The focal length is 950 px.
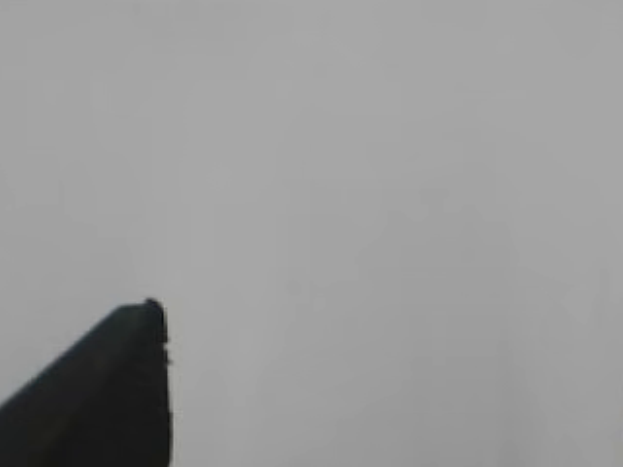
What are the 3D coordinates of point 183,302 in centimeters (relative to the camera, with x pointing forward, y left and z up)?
(37.6, 4.8, -2.6)

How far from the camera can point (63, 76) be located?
440mm

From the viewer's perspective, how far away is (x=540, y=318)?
36.4 cm

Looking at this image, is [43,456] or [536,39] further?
[536,39]

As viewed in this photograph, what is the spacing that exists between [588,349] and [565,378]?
15 mm

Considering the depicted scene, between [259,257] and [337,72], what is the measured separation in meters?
0.10

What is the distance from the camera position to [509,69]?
432 mm

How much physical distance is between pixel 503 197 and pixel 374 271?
0.06 metres

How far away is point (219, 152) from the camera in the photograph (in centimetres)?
41.4

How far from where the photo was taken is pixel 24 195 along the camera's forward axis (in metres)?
0.41

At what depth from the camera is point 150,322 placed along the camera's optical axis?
117mm

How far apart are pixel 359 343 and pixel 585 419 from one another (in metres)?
0.09

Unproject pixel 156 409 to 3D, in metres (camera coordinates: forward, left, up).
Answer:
(0.117, 0.018, -0.020)

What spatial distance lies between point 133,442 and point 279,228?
28.4 cm

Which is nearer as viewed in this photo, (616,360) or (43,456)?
(43,456)

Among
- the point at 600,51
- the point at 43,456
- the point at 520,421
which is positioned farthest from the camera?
the point at 600,51

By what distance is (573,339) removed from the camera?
1.176 feet

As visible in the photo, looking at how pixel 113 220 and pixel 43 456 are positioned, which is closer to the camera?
pixel 43 456

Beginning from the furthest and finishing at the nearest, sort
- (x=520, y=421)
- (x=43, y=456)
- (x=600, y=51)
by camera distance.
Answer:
(x=600, y=51)
(x=520, y=421)
(x=43, y=456)

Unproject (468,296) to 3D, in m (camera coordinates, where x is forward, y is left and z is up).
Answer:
(0.371, -0.061, -0.025)

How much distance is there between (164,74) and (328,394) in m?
0.17

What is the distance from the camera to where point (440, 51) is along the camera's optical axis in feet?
1.44

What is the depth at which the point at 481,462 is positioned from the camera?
33.7cm
